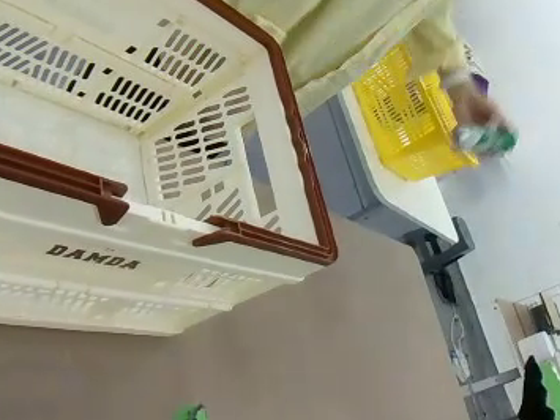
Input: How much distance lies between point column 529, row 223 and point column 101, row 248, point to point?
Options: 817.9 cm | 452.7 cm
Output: 452.7 cm
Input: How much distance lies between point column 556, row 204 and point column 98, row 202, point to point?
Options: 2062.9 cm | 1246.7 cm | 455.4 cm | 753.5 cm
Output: 455.4 cm
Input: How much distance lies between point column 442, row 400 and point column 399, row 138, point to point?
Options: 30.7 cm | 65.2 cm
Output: 65.2 cm
